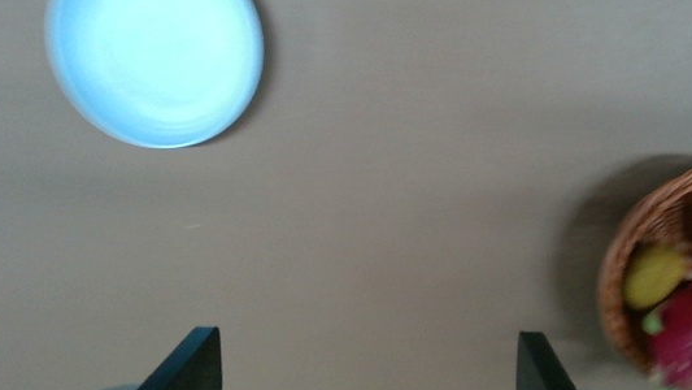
(1) To push the green fruit at [654, 273] off the nearer of the photo's left and right edges, which side of it do I poke, right or left?
Solution: left
(2) Assuming x increases rightward, does the plate at [156, 43] have a smaller x-coordinate than the image's centre pixel?
Solution: yes
(3) To back away from the plate at [156, 43], should the gripper move toward the left or right side of the image?
Solution: right
